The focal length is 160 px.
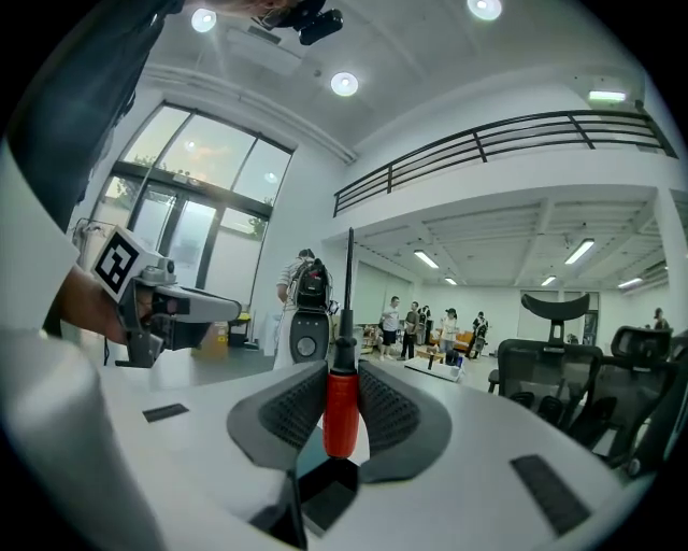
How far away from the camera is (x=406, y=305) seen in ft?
20.31

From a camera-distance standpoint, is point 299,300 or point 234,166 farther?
point 234,166

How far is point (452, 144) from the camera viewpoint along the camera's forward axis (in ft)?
5.83

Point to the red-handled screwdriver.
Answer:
(341, 409)

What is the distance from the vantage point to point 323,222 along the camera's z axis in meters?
3.58

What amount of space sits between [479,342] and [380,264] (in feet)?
13.37

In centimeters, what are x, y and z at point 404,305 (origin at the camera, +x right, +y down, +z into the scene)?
(240.5, 109.9, 609.2)

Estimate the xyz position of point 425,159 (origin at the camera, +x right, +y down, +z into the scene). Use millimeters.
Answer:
(1309, -1879, 2106)

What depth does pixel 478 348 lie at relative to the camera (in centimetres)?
396.0

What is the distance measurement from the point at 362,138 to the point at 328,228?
2.51 meters

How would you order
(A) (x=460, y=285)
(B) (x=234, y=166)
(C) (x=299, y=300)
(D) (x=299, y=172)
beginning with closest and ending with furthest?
(C) (x=299, y=300) < (B) (x=234, y=166) < (D) (x=299, y=172) < (A) (x=460, y=285)

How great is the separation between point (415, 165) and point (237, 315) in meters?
3.10

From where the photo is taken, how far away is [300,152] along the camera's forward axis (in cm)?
315.0

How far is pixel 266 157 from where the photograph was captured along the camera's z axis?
2.91 meters

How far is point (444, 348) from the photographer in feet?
11.80

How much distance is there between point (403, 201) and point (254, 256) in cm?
277.9

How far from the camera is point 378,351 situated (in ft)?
15.84

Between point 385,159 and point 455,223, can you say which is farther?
point 385,159
